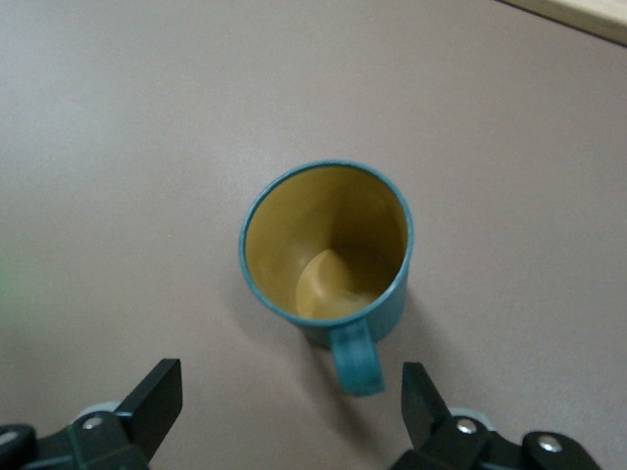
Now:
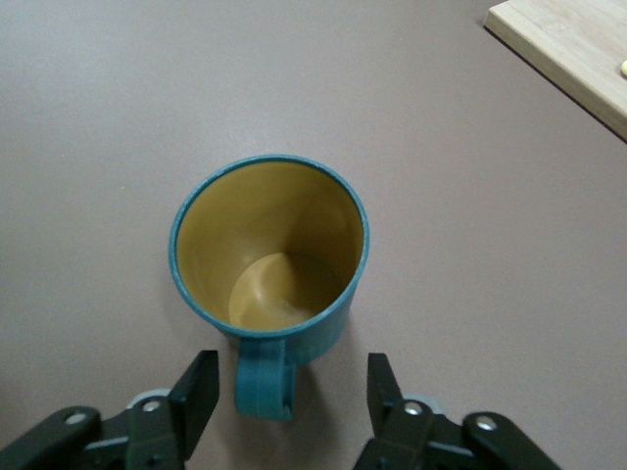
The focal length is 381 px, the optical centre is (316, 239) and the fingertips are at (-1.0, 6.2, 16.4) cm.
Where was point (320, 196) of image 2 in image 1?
[353, 189]
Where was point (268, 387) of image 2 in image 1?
[365, 363]
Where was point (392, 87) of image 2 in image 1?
[378, 67]
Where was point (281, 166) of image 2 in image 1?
[313, 173]
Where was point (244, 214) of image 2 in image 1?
[291, 223]
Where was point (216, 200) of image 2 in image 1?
[266, 217]
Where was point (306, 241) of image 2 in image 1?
[349, 233]
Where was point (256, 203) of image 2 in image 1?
[298, 211]
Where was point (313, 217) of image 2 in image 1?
[351, 210]
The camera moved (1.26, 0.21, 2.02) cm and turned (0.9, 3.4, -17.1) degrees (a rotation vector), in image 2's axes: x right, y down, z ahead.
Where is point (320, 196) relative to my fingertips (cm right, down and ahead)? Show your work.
Same point in image 1: (353, 189)
Lens distortion: small
Corrected for the turn = (353, 189) rotated by (-0.9, -3.4, 17.1) degrees = (343, 205)
Parallax in x = 343 − 320 = 23 px
Pixels from centre = 343 − 316 = 27 px
Depth = (focal length × move right − pixels from centre × move ahead) ÷ parallax = (381 × 1.26 − 27 × 2.02) ÷ 23 = (480.06 − 54.54) ÷ 23 = 425.52 ÷ 23 = 18.5 cm
Right of the camera = (x − centre x) × depth ÷ focal length = (320 − 316) × 18.5 ÷ 381 = 0.2 cm
Down from the camera = (y − centre y) × depth ÷ focal length = (196 − 239) × 18.5 ÷ 381 = -2.1 cm
From the fingertips = (right, down, depth) − fingertips = (0.2, -2.1, 18.5) − (-1.0, 6.2, 16.4) = (1.2, -8.3, 2.1) cm
If I closed now, would that point be between the fingertips? no
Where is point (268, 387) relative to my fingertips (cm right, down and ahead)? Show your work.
Same point in image 1: (365, 363)
Lens distortion: small
Corrected for the turn = (365, 363) rotated by (-0.9, -3.4, 17.1) degrees = (303, 375)
Parallax in x = 303 − 268 = 35 px
Pixels from centre = 303 − 316 = -13 px
Depth = (focal length × move right − pixels from centre × move ahead) ÷ parallax = (381 × 1.26 − (-13) × 2.02) ÷ 35 = (480.06 − (-26.26)) ÷ 35 = 506.32 ÷ 35 = 14.5 cm
Right of the camera = (x − centre x) × depth ÷ focal length = (268 − 316) × 14.5 ÷ 381 = -1.8 cm
Down from the camera = (y − centre y) × depth ÷ focal length = (387 − 239) × 14.5 ÷ 381 = 5.6 cm
From the fingertips = (right, down, depth) − fingertips = (-1.8, 5.6, 14.5) − (-1.0, 6.2, 16.4) = (-0.8, -0.6, -1.9) cm
If I closed now, would that point be between the fingertips? yes
